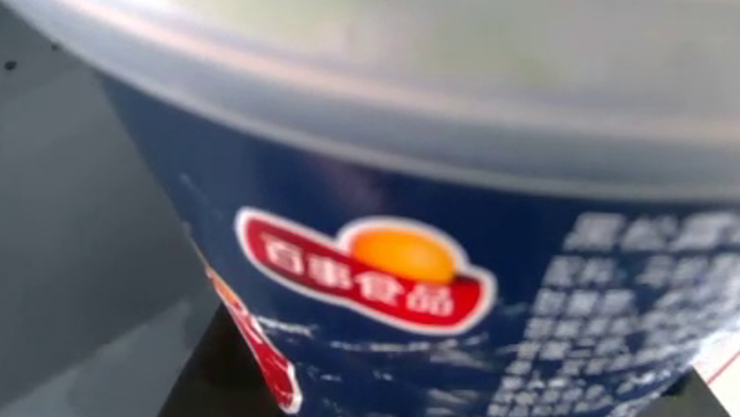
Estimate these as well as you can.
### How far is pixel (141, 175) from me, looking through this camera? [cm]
Around 26.1cm

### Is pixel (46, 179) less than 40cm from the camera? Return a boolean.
True

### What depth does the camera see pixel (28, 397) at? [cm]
Around 20.7cm

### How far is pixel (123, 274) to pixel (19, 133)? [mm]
Around 85mm

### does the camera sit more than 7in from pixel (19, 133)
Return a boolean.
True

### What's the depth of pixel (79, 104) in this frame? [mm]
Around 274mm

